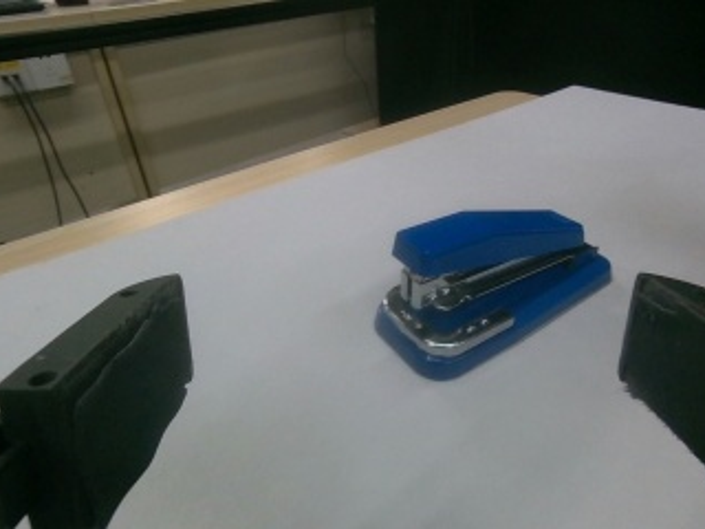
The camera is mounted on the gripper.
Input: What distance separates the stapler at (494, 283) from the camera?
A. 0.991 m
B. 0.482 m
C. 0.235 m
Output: C.
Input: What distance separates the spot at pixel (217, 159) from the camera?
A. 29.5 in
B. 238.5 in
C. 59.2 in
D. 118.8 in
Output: C.
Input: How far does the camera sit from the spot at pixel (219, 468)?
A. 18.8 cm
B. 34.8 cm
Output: A.
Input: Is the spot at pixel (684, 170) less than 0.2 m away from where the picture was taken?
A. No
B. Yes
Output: A.
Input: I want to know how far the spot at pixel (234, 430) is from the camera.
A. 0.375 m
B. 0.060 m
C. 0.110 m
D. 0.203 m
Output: D.
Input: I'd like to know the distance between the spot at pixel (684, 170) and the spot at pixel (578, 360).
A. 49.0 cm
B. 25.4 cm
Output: B.
